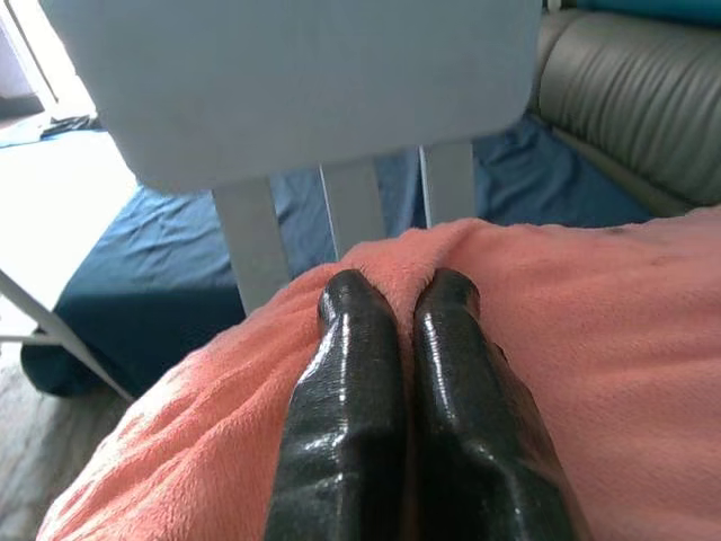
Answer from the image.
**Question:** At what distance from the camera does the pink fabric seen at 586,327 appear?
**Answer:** 0.103 m

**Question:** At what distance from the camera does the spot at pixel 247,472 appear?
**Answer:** 0.078 m

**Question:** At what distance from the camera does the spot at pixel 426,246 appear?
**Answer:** 0.114 m

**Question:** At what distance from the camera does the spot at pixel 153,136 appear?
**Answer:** 0.309 m

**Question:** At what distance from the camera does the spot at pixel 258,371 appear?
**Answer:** 0.104 m

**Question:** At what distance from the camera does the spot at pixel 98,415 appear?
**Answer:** 0.822 m

